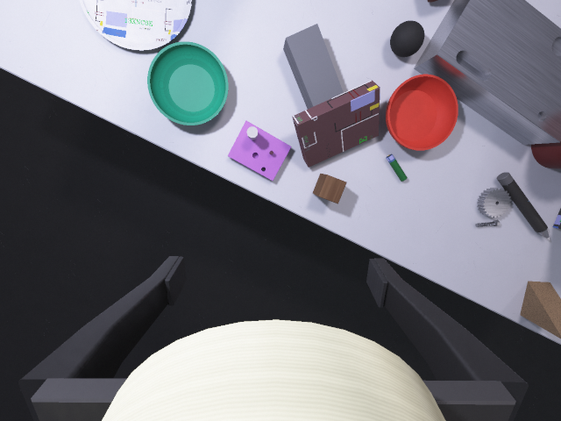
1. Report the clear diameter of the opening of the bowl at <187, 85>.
9.6 centimetres.
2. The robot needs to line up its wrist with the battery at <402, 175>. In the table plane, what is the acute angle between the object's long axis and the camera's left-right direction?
53°.
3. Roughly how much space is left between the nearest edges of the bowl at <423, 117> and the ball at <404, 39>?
2.9 centimetres.
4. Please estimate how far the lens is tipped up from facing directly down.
11°.
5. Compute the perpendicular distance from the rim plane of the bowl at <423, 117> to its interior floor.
2.6 centimetres.
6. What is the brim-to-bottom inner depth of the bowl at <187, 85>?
2.1 centimetres.
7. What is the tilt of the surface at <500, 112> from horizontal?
90°.
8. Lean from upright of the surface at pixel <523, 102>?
90°.
